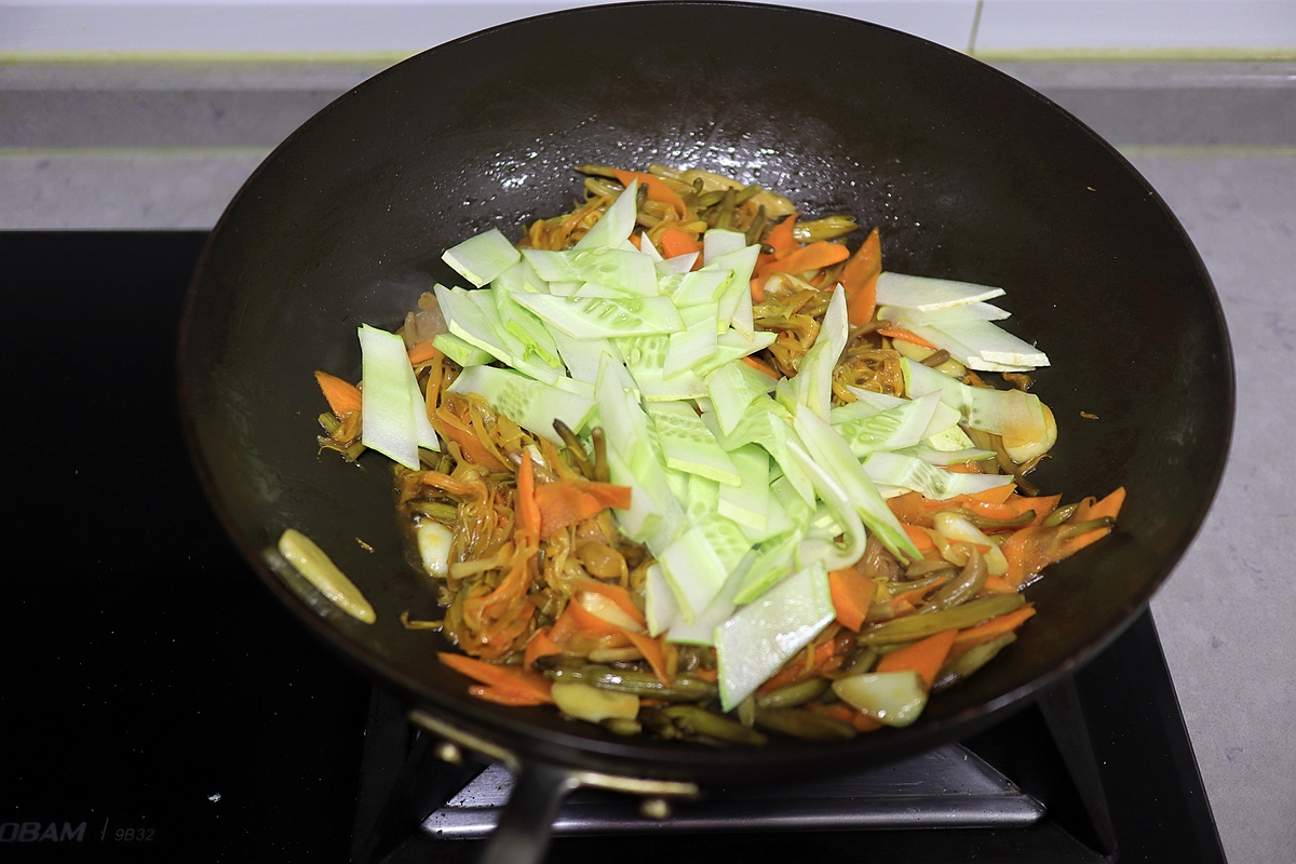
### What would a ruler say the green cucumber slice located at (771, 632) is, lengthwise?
51 millimetres

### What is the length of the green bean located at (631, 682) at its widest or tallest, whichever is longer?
55 millimetres

